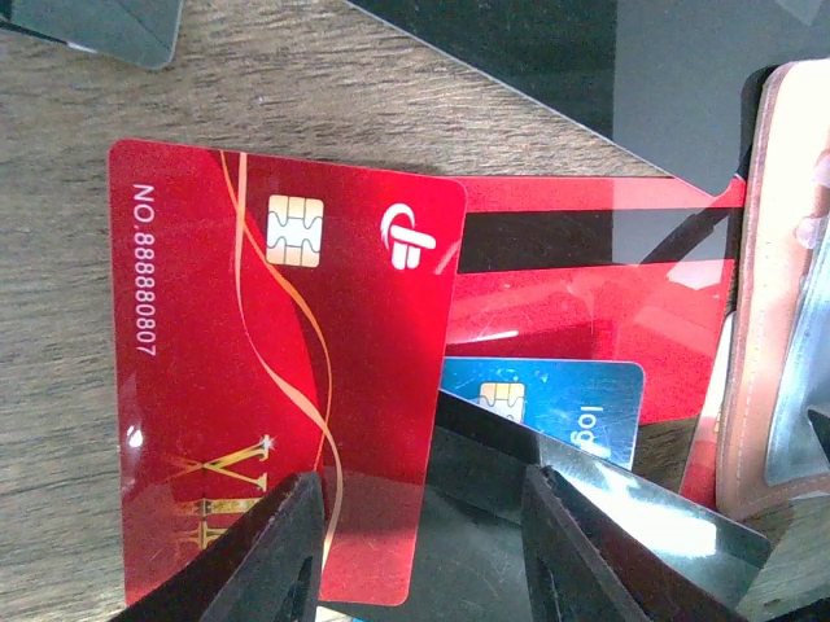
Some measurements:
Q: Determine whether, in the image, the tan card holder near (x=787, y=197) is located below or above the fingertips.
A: The tan card holder near (x=787, y=197) appears above the fingertips in the image.
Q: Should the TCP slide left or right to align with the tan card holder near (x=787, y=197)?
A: Should be right.
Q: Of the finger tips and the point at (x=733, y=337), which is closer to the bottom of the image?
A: The finger tips are nearer the bottom of the image than the point at (x=733, y=337).
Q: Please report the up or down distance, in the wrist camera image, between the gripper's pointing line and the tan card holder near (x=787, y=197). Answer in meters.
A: You need 0.050 m up.
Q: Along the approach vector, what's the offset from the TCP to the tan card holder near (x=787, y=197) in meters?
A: About 0.030 m, forward only.
